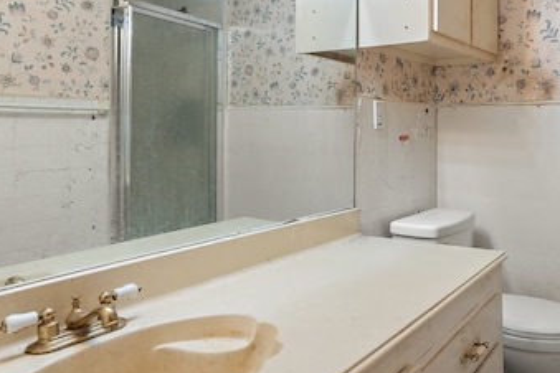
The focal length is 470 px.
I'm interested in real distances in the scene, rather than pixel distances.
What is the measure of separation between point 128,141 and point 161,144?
9cm

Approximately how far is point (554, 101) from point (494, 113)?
0.25 metres

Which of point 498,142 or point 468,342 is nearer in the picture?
point 468,342

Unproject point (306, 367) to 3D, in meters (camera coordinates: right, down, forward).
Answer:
(0.05, 0.27, 0.74)

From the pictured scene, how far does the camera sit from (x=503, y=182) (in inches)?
76.8

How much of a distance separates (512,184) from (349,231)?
837 millimetres

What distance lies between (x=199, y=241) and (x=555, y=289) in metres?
1.52

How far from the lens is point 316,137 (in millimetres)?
1579

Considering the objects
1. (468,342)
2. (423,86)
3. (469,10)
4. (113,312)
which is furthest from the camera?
(423,86)

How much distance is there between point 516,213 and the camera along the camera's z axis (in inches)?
75.8

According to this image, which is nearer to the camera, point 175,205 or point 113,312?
point 113,312

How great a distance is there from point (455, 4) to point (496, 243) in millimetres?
1066

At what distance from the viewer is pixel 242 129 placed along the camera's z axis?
133cm

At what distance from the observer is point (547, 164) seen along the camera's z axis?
1.82 m

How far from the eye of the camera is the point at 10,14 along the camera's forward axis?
897 mm

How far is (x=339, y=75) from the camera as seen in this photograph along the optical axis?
5.31 ft

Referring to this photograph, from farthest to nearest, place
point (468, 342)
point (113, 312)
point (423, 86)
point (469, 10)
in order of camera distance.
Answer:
point (423, 86) → point (469, 10) → point (468, 342) → point (113, 312)

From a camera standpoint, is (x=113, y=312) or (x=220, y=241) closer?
(x=113, y=312)

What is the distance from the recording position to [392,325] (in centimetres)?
87

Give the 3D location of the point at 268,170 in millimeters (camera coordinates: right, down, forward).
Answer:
(-25, -51, 1427)

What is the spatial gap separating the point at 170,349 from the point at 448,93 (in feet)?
5.46

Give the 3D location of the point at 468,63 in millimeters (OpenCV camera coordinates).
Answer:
(854, -557, 1978)

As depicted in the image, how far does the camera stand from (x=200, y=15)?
121 centimetres
